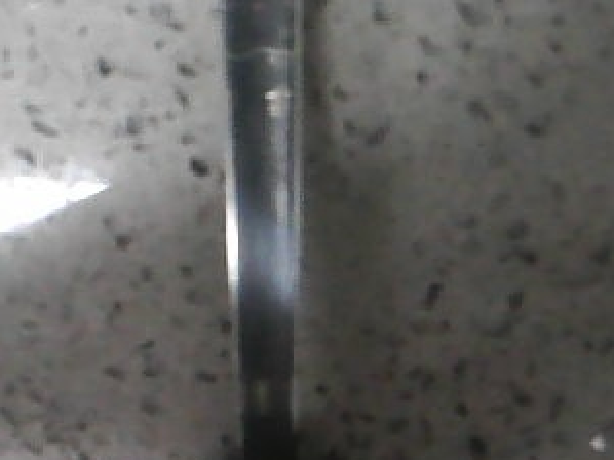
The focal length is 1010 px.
Operator: Estimate the distance from the camera to the slim shiny metal handle near (261, 210). Report lengths in centimetres.
Robot: Approximately 11.2 cm.
Operator: Please report the distance between the lens and point (150, 337). Report lengths in centimetres.
Robot: Approximately 11.6 cm.
Operator: Please give distance of the slim shiny metal handle near (261, 210) from point (150, 337). Report lengths in centimetres.
Robot: Approximately 2.0 cm.
